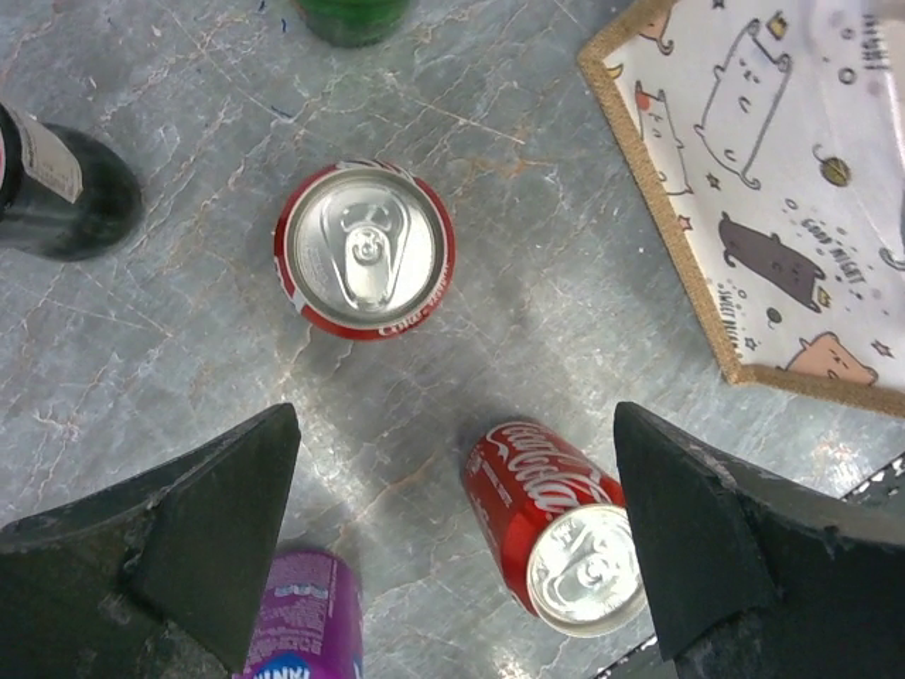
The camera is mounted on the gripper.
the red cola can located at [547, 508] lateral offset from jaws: right by 1.4 inches
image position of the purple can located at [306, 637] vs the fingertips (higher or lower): lower
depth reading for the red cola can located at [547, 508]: 8.4 inches
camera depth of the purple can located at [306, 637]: 9.0 inches
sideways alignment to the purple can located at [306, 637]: left by 2.5 inches
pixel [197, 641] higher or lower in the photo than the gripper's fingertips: lower
